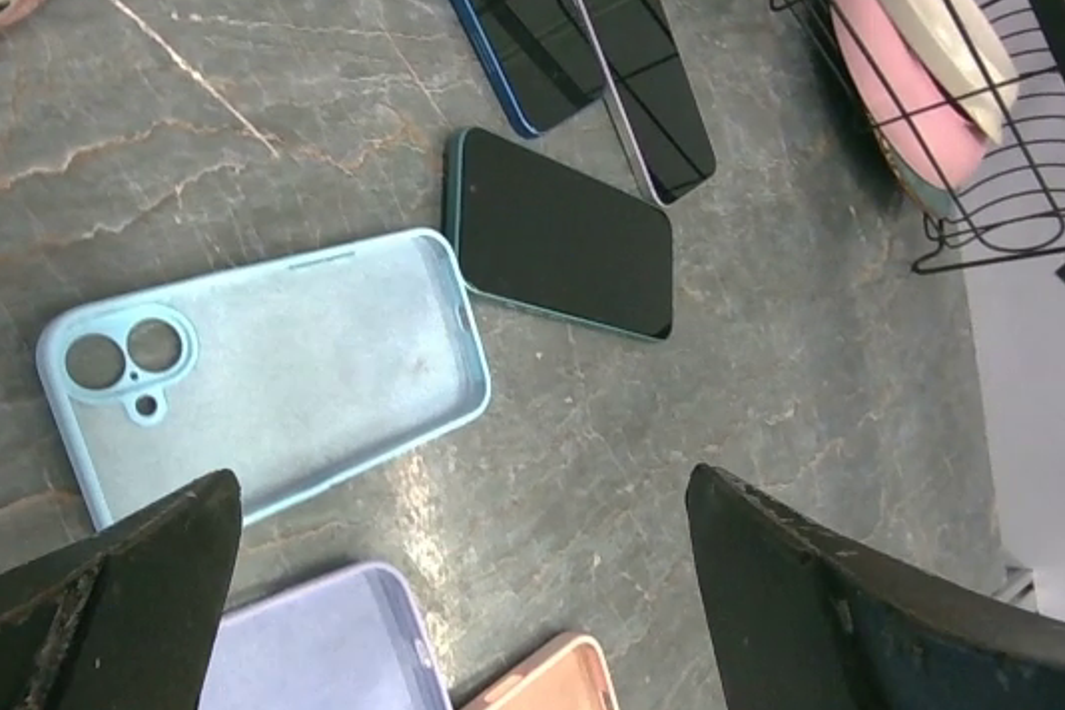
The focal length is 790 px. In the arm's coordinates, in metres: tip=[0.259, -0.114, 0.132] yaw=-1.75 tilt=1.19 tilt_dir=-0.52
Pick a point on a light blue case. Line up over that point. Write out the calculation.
Light blue case: at (332, 359)
Spot straight below the gripper: (214, 502)
Offset right in the picture ~ 0.039 m
Offset up in the picture ~ 0.051 m
Picture right, in the arm's axes = (cos(yaw), sin(yaw)) = (cos(-1.75), sin(-1.75)) = (-0.178, -0.984)
Picture up, in the arm's axes = (-sin(yaw), cos(yaw)) = (0.984, -0.178)
Move = offset right * picture right + offset up * picture up = 0.039 * (-0.178, -0.984) + 0.051 * (0.984, -0.178) = (0.043, -0.047) m
Goal = tip + move = (0.259, -0.114) + (0.043, -0.047) = (0.302, -0.161) m
Length of the move = sqrt(0.043**2 + (-0.047)**2) = 0.064 m
Lined up already (within 0.02 m)? 0.064 >= 0.02, so no
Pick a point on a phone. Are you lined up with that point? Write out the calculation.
Phone: at (549, 240)
Spot straight below the gripper: (214, 502)
Offset right in the picture ~ 0.140 m
Offset up in the picture ~ 0.116 m
Picture right, in the arm's axes = (cos(yaw), sin(yaw)) = (cos(-1.75), sin(-1.75)) = (-0.178, -0.984)
Picture up, in the arm's axes = (-sin(yaw), cos(yaw)) = (0.984, -0.178)
Move = offset right * picture right + offset up * picture up = 0.140 * (-0.178, -0.984) + 0.116 * (0.984, -0.178) = (0.089, -0.158) m
Goal = tip + move = (0.259, -0.114) + (0.089, -0.158) = (0.348, -0.272) m
Length of the move = sqrt(0.089**2 + (-0.158)**2) = 0.181 m
Lined up (within 0.02 m)? 0.181 >= 0.02, so no
